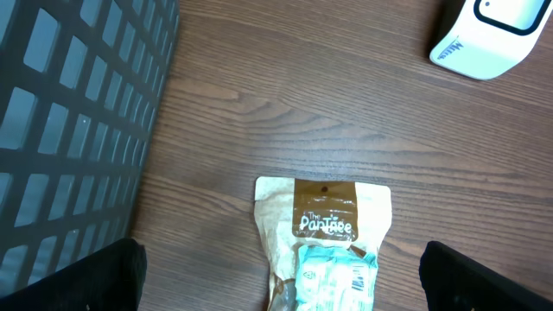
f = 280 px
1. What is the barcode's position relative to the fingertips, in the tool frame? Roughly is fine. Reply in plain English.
For the jaws to reach the barcode, they need to travel 78 millimeters to the right, 156 millimeters down and 116 millimeters forward.
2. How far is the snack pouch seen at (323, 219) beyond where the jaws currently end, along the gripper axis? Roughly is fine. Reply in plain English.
The gripper's remaining advance to be level with the snack pouch is 166 millimeters.
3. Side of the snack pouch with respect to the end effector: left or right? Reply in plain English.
With respect to the fingers, the snack pouch is located on the right.
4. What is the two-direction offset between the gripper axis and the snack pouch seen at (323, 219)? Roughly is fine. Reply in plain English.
The sideways and vertical offset from the gripper's axis to the snack pouch seen at (323, 219) is 49 millimeters to the right and 118 millimeters down.
